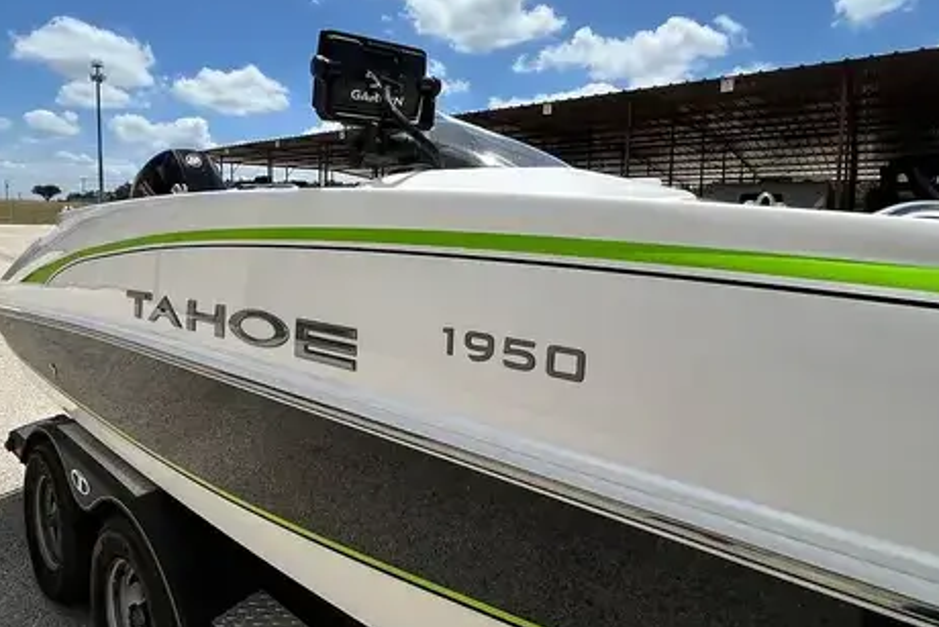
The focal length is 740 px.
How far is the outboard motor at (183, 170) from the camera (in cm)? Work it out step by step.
Edge pixels: (130, 193), (225, 184)
Actual size ≈ 37.6 cm
Apparent size = √((225 − 130)² + (193 − 184)²) = 95 px
Depth = focal length × actual size ÷ apparent size = 740 × 37.6 ÷ 95 = 292.9 cm
